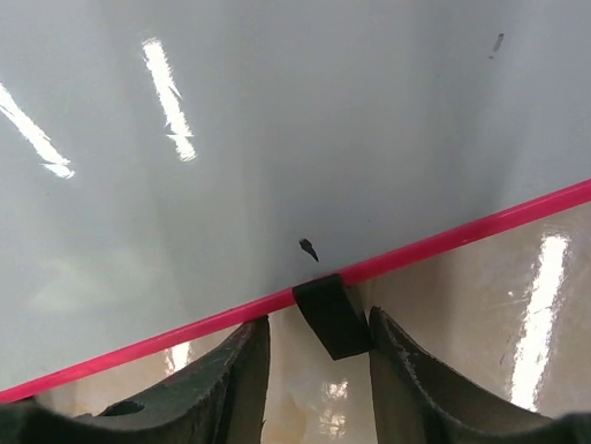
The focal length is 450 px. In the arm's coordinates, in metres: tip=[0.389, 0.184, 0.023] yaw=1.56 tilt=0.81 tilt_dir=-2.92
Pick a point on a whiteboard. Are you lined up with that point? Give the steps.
Whiteboard: at (168, 130)
Where the gripper would land if lowered straight down: (320, 320)
Error right in the picture ≈ -0.055 m
Error up in the picture ≈ 0.062 m
Picture right, in the arm's axes = (cos(yaw), sin(yaw)) = (cos(1.56), sin(1.56)) = (0.011, 1.000)
Picture up, in the arm's axes = (-sin(yaw), cos(yaw)) = (-1.000, 0.011)
Move = error right * picture right + error up * picture up = -0.055 * (0.011, 1.000) + 0.062 * (-1.000, 0.011) = (-0.063, -0.054) m
Target = tip + move = (0.389, 0.184) + (-0.063, -0.054) = (0.326, 0.130) m
Length of the move = sqrt((-0.063)^2 + (-0.054)^2) = 0.083 m
Lined up (within 0.02 m)? 0.083 >= 0.02, so no
